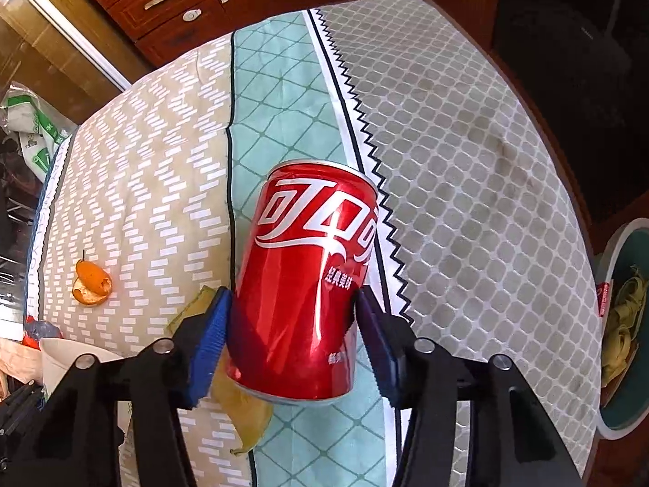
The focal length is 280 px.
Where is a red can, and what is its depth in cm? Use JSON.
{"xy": [306, 280], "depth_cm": 9.5}
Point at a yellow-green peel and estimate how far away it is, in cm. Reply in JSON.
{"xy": [240, 408], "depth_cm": 11.9}
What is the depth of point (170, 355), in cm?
6.9
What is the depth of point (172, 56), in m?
1.005
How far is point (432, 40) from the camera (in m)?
0.178
